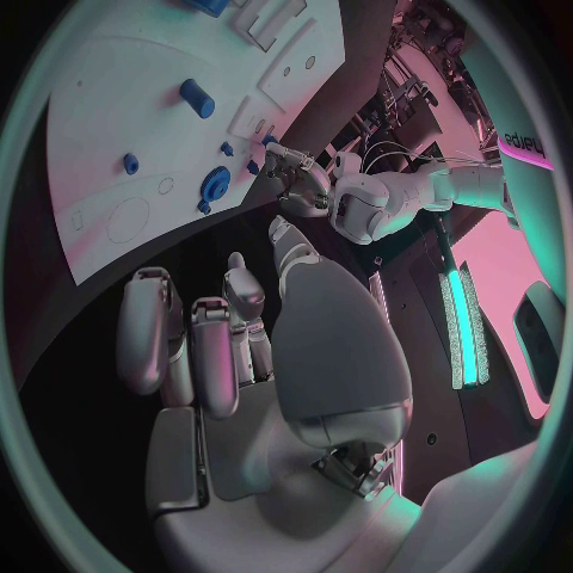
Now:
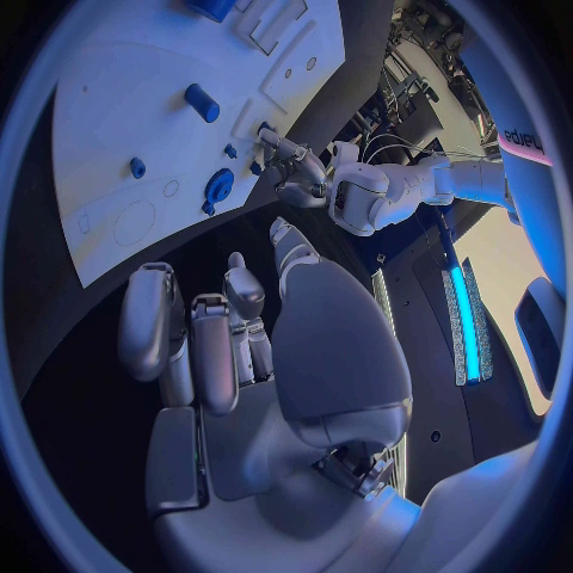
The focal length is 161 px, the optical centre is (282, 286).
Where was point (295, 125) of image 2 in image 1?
[293, 126]
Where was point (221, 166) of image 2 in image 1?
[217, 164]
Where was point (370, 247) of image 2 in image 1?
[368, 253]
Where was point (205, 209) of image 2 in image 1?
[201, 207]
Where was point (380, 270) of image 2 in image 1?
[377, 273]
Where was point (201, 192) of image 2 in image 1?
[196, 190]
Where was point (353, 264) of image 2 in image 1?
[351, 266]
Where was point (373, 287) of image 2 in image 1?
[370, 289]
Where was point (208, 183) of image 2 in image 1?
[203, 181]
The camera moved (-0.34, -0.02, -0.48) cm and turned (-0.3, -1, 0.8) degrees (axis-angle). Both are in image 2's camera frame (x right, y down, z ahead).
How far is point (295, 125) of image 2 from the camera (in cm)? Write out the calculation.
Match in image 1: (293, 126)
Lens distortion: small
Without the rotation = (293, 126) rotated by (0.3, 1, -0.8) degrees = (294, 124)
Disparity in x = 294 − 295 = -1 px, too small to triangulate
Depth ≈ 30.6 cm
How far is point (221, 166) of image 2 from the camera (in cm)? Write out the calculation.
Match in image 1: (217, 164)
Lens distortion: too large to triangulate
Depth ≈ 23.4 cm
